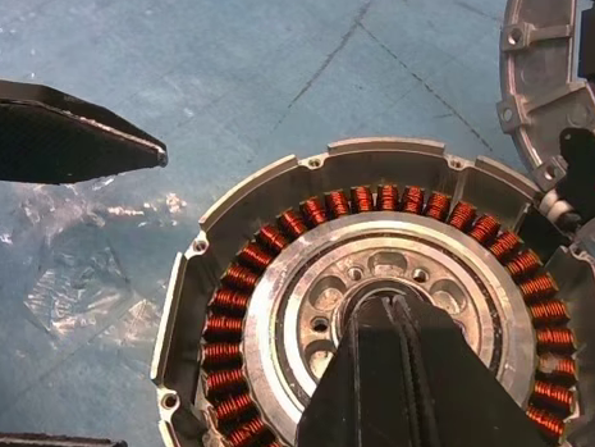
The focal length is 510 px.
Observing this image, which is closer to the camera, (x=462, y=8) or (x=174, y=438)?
(x=174, y=438)

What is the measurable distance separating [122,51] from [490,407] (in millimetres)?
194

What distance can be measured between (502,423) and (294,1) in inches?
7.74

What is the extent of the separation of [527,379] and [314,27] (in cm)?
15.9

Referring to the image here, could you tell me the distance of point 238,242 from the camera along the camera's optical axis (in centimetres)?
12.4

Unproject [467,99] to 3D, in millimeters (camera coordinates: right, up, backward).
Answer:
(60, 43, -176)

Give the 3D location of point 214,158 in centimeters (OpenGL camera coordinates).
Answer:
(-2.7, 2.1, -17.0)

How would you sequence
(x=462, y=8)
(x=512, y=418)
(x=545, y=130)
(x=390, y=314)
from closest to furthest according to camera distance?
1. (x=512, y=418)
2. (x=390, y=314)
3. (x=545, y=130)
4. (x=462, y=8)

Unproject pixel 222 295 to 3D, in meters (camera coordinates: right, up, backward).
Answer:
(-0.016, -0.016, -0.112)

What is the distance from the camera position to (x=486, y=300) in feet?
0.343

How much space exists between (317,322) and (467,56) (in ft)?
0.430

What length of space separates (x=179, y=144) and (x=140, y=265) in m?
0.047

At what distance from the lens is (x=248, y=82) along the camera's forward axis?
0.189 meters

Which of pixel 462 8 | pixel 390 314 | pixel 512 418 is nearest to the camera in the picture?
pixel 512 418

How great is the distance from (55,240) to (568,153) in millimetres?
143

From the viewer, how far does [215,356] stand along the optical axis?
0.342ft

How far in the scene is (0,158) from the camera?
132mm

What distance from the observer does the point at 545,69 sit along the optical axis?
110 mm

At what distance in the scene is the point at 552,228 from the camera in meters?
0.109

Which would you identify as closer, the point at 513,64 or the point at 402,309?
the point at 402,309

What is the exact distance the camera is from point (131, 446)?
0.398ft

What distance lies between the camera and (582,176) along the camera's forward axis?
0.102 metres

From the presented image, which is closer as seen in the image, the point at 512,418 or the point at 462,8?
the point at 512,418
